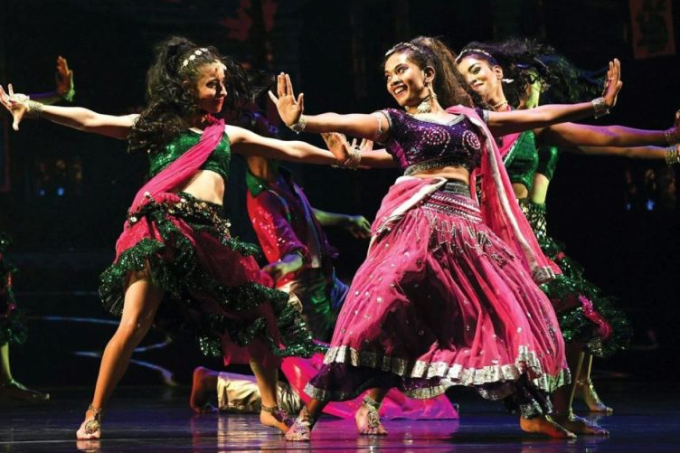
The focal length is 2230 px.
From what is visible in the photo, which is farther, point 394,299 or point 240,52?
point 240,52

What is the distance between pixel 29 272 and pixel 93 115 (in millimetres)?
7114

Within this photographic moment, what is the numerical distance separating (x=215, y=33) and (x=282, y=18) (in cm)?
48

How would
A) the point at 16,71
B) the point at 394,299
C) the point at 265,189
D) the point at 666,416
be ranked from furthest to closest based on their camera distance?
the point at 16,71 → the point at 265,189 → the point at 666,416 → the point at 394,299

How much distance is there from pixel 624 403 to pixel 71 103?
5.26m

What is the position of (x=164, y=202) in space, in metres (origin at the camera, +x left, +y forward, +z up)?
(0.63, 7.94, 0.09)

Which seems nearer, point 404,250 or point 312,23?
point 404,250

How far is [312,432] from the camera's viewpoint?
8102 millimetres

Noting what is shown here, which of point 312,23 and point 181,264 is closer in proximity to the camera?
point 181,264

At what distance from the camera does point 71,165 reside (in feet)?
49.9

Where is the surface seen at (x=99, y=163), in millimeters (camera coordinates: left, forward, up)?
(1636, 15173, 431)

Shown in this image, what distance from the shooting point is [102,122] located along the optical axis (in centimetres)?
811

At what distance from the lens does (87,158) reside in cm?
1523

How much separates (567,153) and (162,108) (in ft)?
22.6

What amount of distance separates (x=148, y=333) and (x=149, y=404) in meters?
4.08

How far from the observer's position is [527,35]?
14.7m

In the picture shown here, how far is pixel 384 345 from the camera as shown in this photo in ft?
23.7

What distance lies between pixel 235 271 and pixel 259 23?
283 inches

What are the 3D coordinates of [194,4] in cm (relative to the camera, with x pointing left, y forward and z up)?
(98, 1503, 150)

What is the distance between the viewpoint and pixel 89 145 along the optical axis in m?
15.3

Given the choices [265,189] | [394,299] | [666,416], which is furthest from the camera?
[265,189]

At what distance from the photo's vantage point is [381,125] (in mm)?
7521

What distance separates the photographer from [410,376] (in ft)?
23.8
